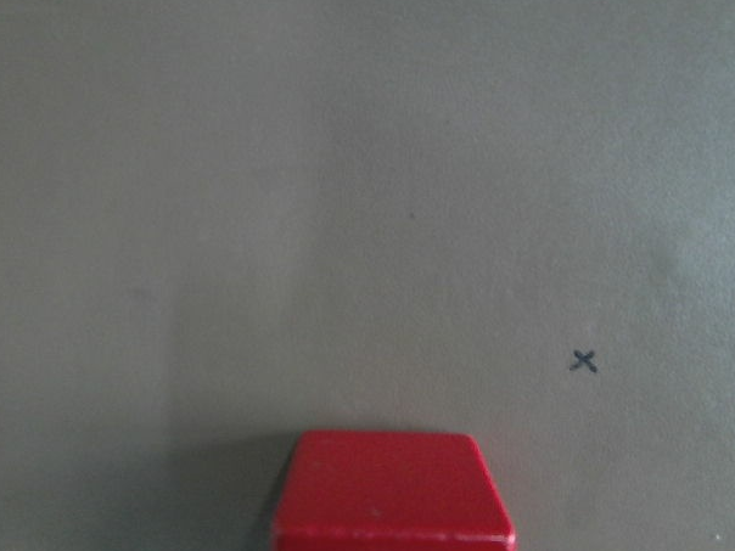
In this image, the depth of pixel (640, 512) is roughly 0.170 m.
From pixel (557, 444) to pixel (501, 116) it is 0.097 m.
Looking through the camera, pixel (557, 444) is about 0.167 m away.
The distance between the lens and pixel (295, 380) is 0.164 m.
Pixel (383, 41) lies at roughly 0.151 m from the camera.
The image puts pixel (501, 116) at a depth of 0.154 m.
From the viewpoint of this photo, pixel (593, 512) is 0.170 m away.
